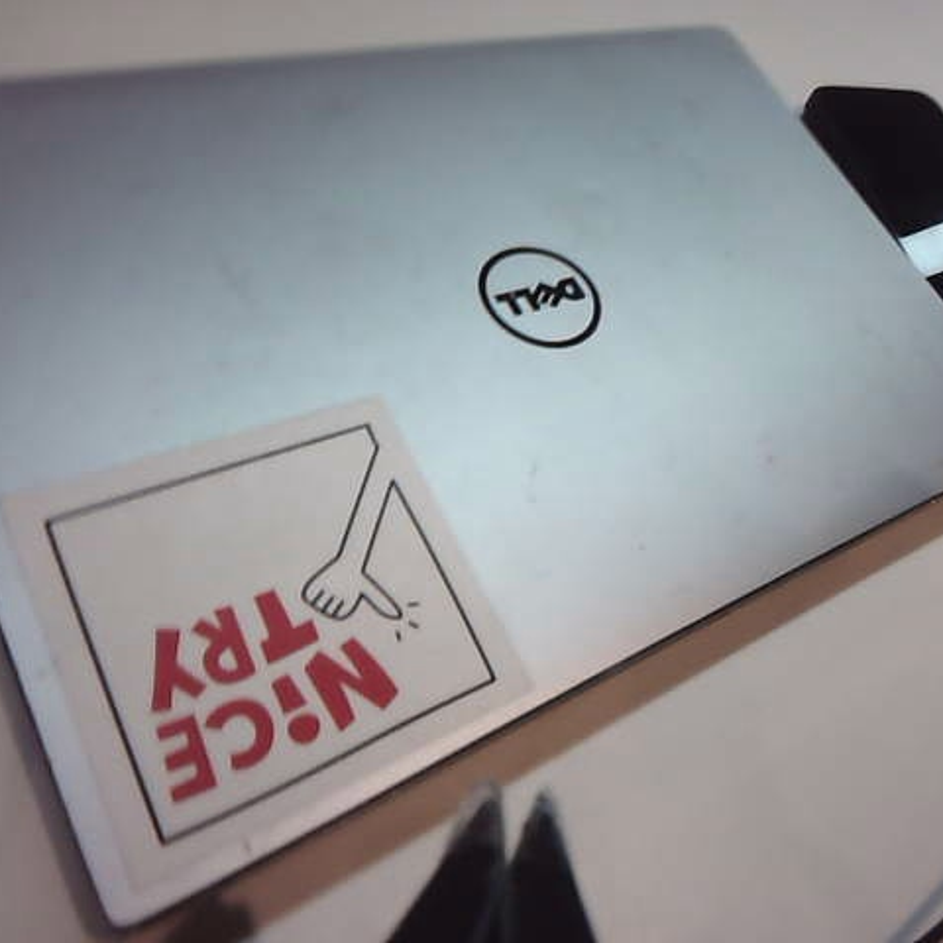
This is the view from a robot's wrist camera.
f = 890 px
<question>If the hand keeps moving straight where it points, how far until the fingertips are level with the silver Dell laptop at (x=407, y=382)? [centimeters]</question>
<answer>16.7 cm.</answer>
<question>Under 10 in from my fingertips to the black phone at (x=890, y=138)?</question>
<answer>Nope.</answer>
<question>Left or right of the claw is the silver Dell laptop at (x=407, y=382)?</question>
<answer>Left.</answer>
